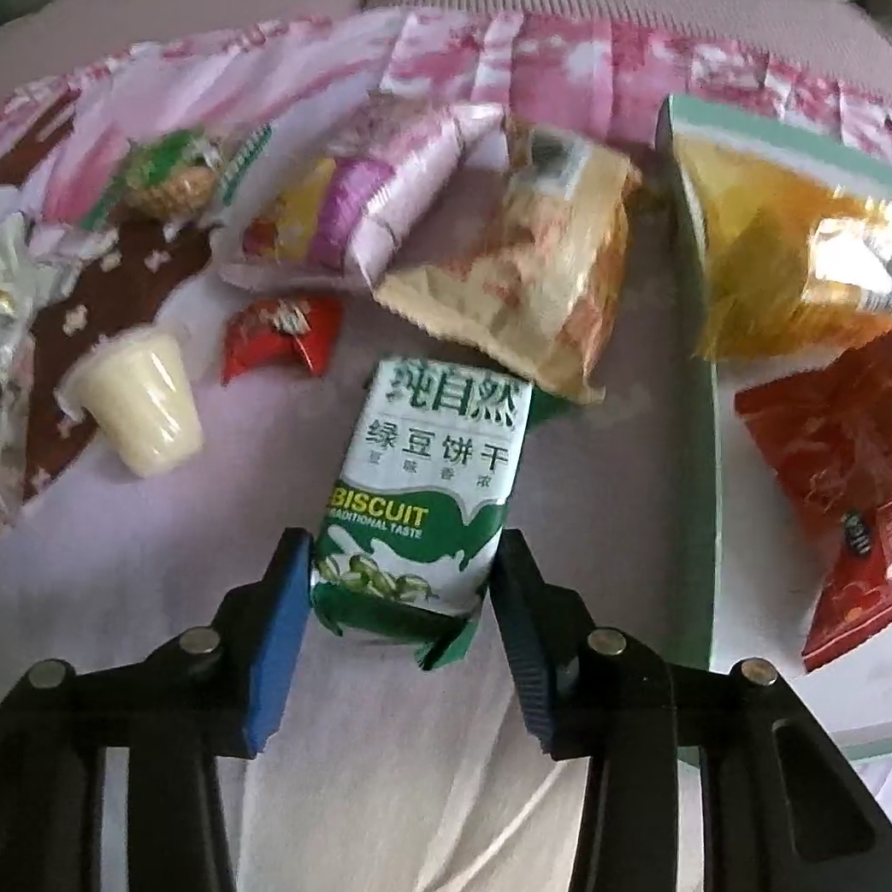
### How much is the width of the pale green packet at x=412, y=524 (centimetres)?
Maybe 3.6 cm.

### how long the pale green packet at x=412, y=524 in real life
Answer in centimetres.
6.1 cm, roughly.

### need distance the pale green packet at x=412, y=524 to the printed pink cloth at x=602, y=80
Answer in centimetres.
Estimated: 24.1 cm.

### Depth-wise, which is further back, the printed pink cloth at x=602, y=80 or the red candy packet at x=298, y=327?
Probably the printed pink cloth.

